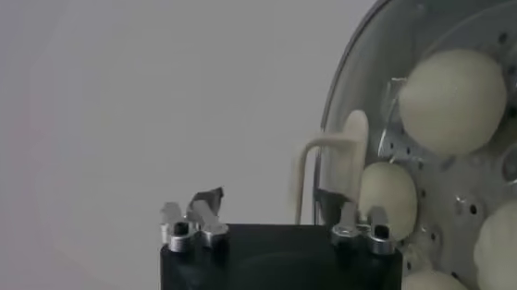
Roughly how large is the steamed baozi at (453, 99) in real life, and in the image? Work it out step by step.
True span ≈ 9.3 cm
Endpoints: (426, 147), (480, 53)
Span in pixels = √((480 - 426)² + (147 - 53)²) = 108 px
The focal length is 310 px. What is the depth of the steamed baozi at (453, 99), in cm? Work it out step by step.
Depth = focal length × true span / span in pixels = 310 × 9.3 / 108 = 26.7 cm
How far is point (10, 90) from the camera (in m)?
0.490
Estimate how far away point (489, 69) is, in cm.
22.5
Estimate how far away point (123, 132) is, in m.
0.517
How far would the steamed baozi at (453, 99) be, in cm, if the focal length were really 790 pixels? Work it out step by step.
Depth = focal length × true span / span in pixels = 790 × 9.3 / 108 = 68.0 cm
